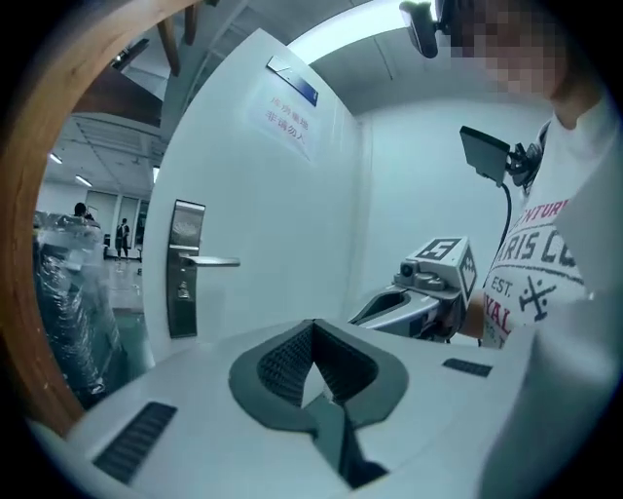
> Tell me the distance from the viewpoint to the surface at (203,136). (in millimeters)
approx. 269 mm
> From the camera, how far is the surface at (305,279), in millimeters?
approx. 590 mm
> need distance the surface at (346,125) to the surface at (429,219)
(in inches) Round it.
approx. 29 in
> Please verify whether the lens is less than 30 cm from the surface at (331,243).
no
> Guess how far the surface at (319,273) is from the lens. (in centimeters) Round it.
approx. 65 cm
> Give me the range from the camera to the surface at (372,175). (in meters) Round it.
approx. 0.81 m
